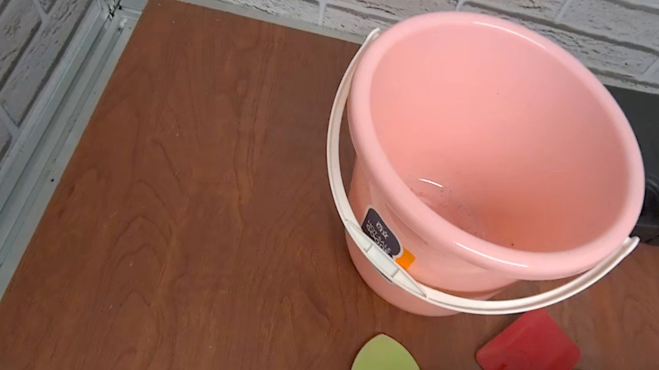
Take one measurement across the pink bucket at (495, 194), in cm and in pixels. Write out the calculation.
True size: about 23.9 cm
Edge pixels: (482, 16), (488, 313)
Size in the image = sqrt((488 - 482)^2 + (313 - 16)^2) = 297 px
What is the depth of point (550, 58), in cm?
34.2
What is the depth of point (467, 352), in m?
0.408
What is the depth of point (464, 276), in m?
0.288
